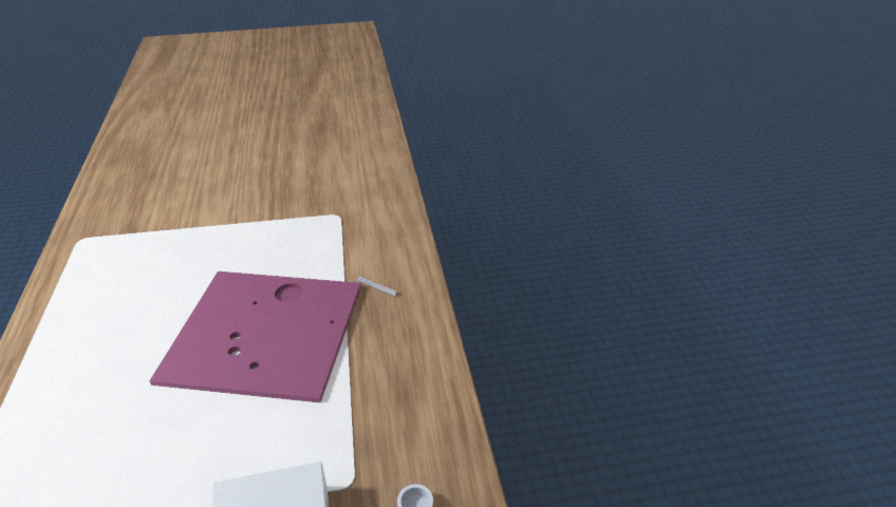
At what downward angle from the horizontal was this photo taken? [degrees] 39
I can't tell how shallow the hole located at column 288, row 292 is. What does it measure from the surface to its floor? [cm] 0.7
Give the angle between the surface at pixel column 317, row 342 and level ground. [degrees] 0
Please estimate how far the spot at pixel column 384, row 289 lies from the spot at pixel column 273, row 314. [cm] 14.3
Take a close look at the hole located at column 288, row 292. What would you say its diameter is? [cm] 3.6
